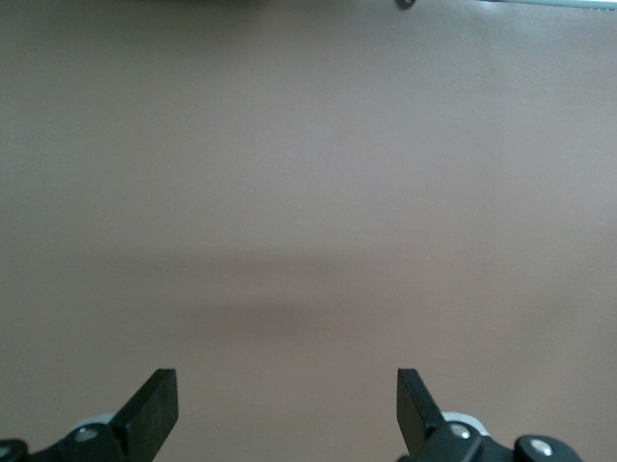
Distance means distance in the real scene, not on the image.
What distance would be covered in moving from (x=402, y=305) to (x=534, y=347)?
0.224 m

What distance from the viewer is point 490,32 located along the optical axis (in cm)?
52.7

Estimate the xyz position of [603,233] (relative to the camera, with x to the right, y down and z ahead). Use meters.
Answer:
(0.446, -0.003, 0.566)

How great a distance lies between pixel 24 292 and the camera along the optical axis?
513 mm

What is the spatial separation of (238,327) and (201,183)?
0.212 m

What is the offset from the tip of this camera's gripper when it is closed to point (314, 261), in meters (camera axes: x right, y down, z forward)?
(0.015, -0.025, 0.374)

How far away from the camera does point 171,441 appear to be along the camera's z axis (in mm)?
546

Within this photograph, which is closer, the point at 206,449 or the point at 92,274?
the point at 92,274

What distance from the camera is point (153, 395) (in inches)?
5.08

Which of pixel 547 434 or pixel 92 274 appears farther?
pixel 547 434

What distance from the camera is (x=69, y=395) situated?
53.0 centimetres

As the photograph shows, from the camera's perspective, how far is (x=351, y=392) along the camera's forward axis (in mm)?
561

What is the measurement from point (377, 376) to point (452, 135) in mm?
373

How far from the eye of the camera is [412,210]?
54.1 cm

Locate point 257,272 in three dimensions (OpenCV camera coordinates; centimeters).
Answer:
(-7.6, 5.4, 53.4)

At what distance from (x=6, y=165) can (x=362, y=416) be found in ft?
2.016

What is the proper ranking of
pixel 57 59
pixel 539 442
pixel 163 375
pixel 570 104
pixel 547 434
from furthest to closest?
pixel 547 434
pixel 570 104
pixel 57 59
pixel 163 375
pixel 539 442

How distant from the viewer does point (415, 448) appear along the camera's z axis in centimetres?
9.1

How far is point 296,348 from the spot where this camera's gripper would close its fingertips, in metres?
0.398

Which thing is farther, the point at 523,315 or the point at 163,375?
the point at 523,315

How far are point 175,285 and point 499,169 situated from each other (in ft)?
1.631

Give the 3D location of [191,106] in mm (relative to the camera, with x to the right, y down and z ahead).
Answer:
(-163, -176, 506)

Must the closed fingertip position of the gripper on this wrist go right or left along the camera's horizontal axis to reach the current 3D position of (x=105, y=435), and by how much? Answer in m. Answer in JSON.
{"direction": "left", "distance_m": 0.048}

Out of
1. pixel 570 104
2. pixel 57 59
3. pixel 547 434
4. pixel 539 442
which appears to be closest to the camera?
pixel 539 442

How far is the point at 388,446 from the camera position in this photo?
0.573 meters

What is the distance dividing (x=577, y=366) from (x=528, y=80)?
44.7cm

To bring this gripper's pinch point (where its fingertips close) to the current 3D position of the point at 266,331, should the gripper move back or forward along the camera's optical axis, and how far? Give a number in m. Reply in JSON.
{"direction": "forward", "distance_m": 0.378}
